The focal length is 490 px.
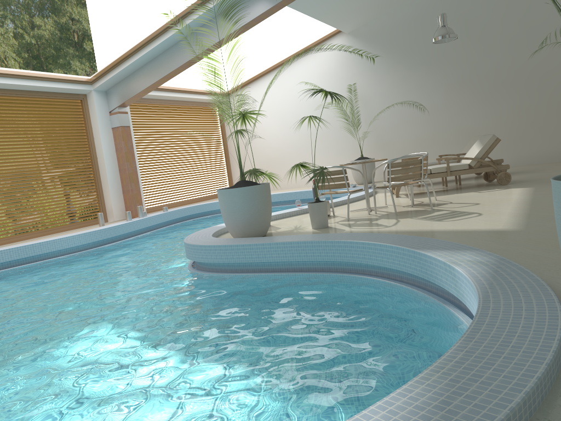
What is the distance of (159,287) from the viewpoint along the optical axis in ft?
16.8

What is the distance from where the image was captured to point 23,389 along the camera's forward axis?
291 centimetres

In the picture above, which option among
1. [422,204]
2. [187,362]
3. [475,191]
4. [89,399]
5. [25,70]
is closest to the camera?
[89,399]

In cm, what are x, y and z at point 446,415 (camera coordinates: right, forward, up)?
(49, 143, -61)

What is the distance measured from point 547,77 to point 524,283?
1071cm

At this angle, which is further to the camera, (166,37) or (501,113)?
(501,113)

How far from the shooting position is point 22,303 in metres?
5.22

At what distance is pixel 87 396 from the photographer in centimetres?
270

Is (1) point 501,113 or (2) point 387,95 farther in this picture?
(2) point 387,95

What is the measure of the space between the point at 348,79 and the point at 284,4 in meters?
4.93

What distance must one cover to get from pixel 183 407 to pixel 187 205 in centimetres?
1025

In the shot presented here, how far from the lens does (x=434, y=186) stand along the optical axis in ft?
31.6

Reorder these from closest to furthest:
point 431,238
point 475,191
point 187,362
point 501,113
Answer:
1. point 187,362
2. point 431,238
3. point 475,191
4. point 501,113

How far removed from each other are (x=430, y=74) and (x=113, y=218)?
873cm

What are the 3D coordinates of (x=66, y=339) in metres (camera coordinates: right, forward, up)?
(-1.66, 3.77, -1.00)

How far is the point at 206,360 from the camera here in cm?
297

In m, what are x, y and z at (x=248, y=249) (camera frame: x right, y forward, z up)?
(-0.33, 5.12, -0.41)

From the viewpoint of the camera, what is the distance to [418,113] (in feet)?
42.4

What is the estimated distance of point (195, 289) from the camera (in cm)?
484

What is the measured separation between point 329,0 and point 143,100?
5.38 meters

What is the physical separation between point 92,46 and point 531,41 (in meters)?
18.5

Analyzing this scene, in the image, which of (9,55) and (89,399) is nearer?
(89,399)

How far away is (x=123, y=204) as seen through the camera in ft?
38.3
